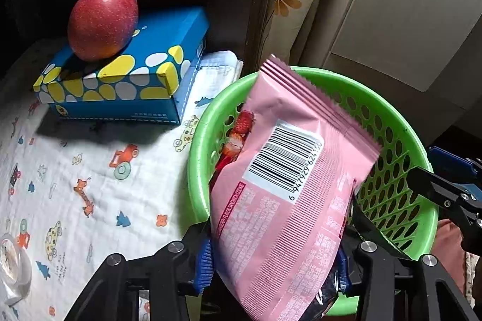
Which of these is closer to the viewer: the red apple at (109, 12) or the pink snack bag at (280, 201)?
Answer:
Should be the pink snack bag.
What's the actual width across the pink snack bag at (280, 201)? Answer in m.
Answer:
0.057 m
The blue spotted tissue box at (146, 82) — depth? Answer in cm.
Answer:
It's about 16.9 cm away.
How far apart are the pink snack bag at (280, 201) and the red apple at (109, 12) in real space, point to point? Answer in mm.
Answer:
~218 mm
